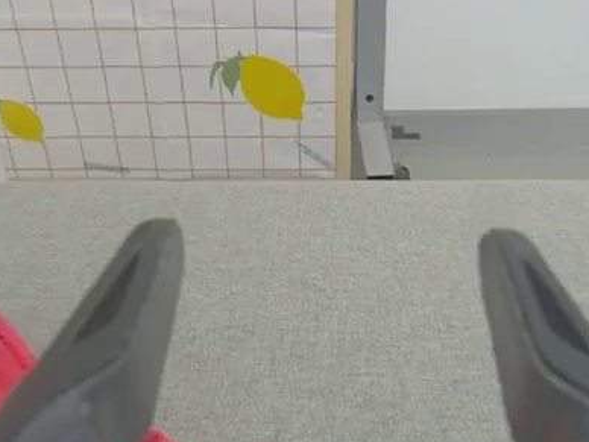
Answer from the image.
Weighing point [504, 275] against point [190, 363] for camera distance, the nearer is point [504, 275].
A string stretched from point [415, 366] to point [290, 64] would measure 67.1 cm.
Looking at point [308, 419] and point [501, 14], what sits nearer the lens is point [308, 419].
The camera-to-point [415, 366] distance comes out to 32.9 cm.
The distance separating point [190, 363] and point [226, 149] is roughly 70.9 cm.
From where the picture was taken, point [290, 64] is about 94.3 cm away.
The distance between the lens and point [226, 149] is 102.0 cm.
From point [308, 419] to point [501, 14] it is 92.4 cm.
